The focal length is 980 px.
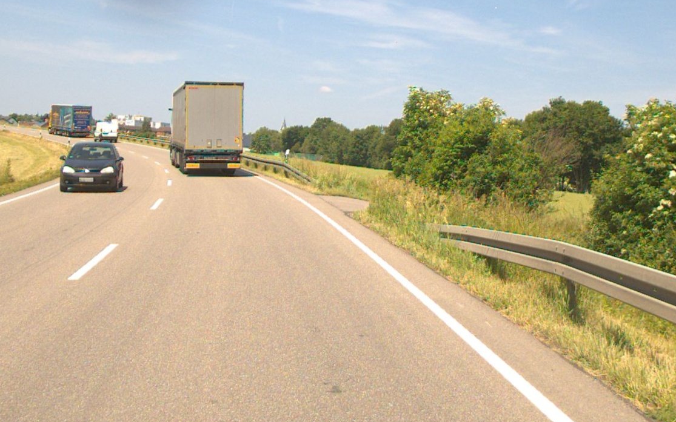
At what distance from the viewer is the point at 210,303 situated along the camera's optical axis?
961cm

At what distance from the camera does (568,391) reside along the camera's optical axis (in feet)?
20.6

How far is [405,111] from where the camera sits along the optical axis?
3683 centimetres

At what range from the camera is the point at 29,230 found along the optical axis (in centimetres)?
1754

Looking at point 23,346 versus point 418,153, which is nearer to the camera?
point 23,346

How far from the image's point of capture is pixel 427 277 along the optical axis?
11600 millimetres

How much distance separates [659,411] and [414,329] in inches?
111

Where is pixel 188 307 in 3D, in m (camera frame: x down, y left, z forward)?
(0.87, 1.42, 9.32)

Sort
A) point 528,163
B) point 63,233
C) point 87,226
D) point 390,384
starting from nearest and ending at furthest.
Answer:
1. point 390,384
2. point 63,233
3. point 87,226
4. point 528,163

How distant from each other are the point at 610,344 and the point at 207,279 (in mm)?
5351

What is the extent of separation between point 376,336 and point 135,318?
7.40 ft

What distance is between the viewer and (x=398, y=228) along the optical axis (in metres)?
17.0

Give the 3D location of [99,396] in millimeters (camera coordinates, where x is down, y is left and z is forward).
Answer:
(1097, 1483, 6148)

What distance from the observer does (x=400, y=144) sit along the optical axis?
36.2 metres

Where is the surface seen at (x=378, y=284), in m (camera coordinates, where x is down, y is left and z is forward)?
(0.78, -0.45, 10.92)

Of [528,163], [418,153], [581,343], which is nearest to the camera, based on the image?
[581,343]

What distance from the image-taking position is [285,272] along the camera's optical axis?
12.0 meters

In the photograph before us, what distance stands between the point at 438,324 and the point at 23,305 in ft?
12.9

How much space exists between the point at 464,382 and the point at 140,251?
850 centimetres

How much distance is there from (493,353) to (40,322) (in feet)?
12.7

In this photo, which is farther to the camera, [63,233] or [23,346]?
[63,233]

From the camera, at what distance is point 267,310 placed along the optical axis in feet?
30.3

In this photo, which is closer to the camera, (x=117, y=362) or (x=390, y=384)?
(x=390, y=384)
